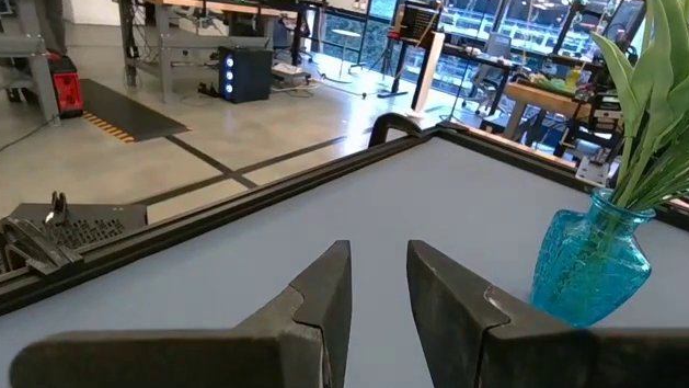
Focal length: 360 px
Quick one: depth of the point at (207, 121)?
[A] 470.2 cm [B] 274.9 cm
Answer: B
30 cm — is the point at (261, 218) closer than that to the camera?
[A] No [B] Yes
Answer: A
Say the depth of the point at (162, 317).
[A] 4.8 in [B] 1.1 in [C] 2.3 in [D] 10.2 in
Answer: D
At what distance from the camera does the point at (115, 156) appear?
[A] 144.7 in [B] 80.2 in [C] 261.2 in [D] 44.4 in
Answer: B
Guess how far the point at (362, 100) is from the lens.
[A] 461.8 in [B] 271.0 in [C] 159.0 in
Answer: C
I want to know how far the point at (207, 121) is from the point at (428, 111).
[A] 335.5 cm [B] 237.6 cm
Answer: B
